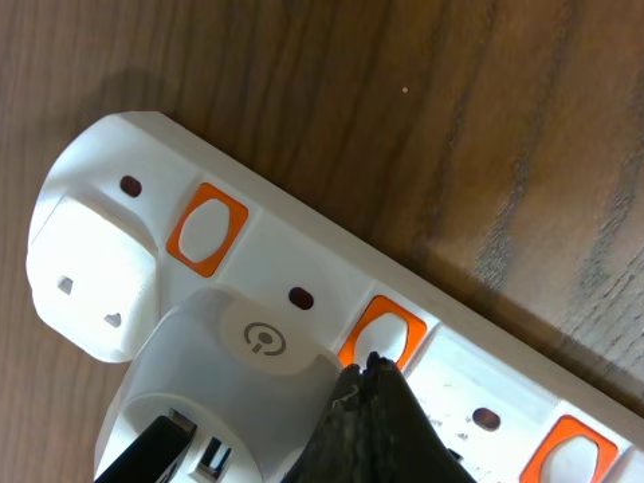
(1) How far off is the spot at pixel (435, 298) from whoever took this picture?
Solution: About 11.6 centimeters
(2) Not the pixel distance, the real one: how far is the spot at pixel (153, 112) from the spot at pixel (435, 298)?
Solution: About 9.9 centimeters
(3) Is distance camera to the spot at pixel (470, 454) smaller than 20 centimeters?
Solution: Yes
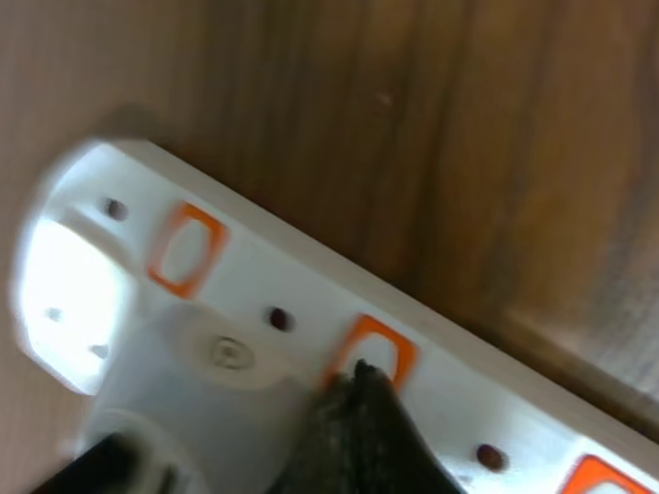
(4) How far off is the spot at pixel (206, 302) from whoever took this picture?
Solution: About 11.1 centimeters
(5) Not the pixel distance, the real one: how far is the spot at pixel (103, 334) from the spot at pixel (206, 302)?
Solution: About 3.5 centimeters
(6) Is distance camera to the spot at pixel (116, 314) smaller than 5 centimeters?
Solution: No
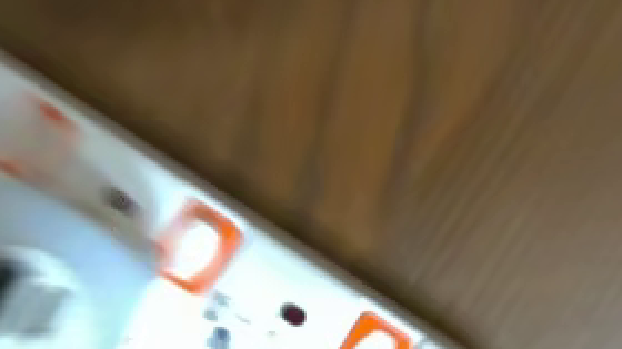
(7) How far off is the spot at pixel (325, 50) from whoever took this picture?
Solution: About 20.5 centimeters
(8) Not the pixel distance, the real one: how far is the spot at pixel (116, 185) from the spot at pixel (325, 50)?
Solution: About 6.9 centimeters
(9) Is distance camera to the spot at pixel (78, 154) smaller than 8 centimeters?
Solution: No
